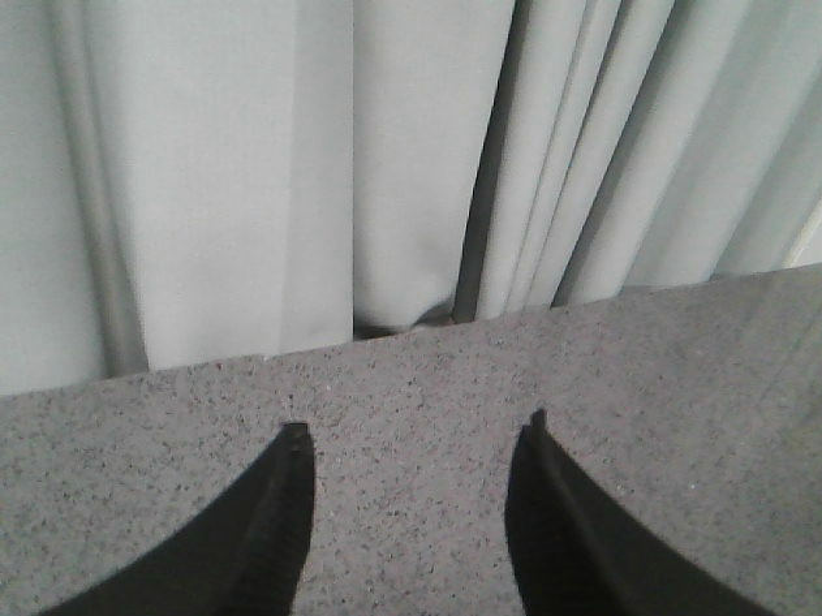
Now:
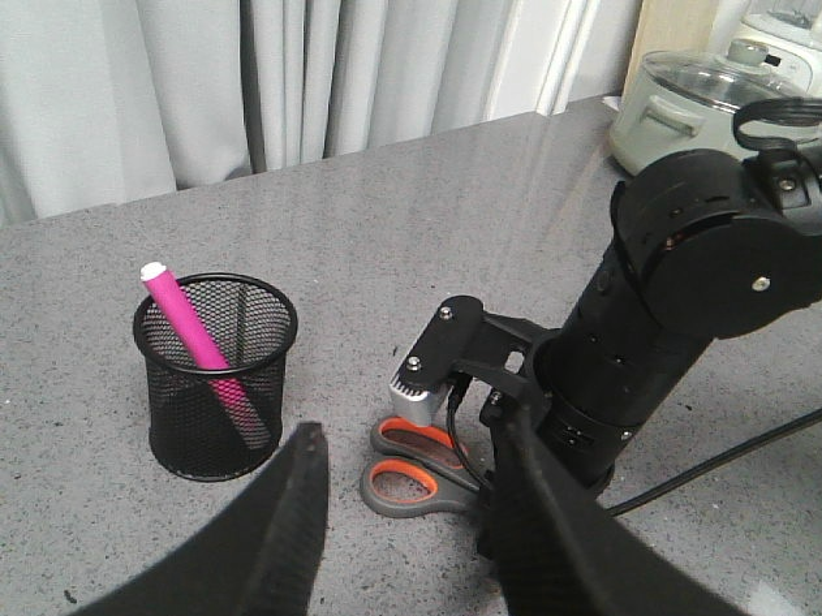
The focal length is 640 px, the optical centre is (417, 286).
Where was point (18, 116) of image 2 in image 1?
[141, 219]
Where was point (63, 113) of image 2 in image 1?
[208, 222]
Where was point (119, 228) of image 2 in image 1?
[257, 404]
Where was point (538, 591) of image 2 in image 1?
on the gripper
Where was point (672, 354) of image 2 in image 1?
moved
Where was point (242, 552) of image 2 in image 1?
on the gripper
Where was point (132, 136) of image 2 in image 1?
[306, 261]
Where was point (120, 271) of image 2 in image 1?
hidden
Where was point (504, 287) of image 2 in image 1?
out of view
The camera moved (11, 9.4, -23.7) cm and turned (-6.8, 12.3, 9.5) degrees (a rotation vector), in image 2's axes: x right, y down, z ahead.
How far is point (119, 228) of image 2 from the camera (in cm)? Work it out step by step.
In image 1: (257, 404)
Lens distortion: small
Without the rotation = (257, 404) rotated by (6.8, -12.3, -9.5) degrees = (123, 371)
Shift in y = 371 − 228 = 143 px
Pixels from centre = 371 − 286 = 85 px
Depth = (focal length × move down − pixels from centre × move ahead) / shift = (640 × 9.4 − 85 × (-23.7)) / 143 = (6016 − (-2014.5)) / 143 = 8030.5 / 143 = 56.2 cm
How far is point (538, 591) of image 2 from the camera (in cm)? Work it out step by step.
In image 1: it moves with the camera, so can't triangulate
Estimated depth ≈ 8.8 cm
